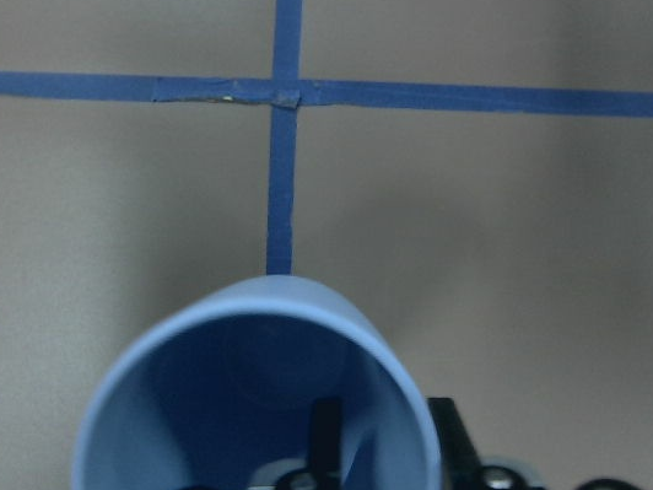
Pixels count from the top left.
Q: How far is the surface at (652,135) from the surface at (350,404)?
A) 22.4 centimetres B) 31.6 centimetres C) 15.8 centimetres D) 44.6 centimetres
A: C)
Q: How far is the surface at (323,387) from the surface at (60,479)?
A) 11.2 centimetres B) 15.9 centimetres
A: A)
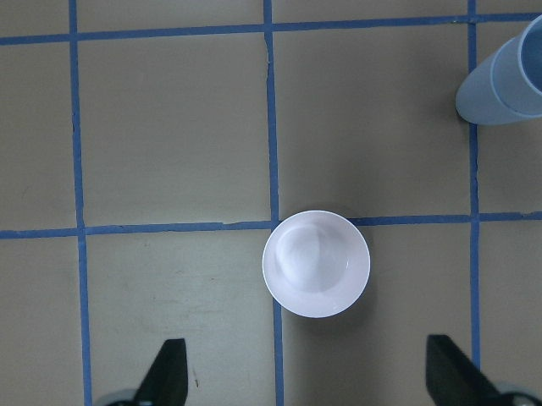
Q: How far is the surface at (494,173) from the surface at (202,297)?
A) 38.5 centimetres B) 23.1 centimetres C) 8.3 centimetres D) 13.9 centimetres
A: A)
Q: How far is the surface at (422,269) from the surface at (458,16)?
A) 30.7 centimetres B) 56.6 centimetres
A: A)
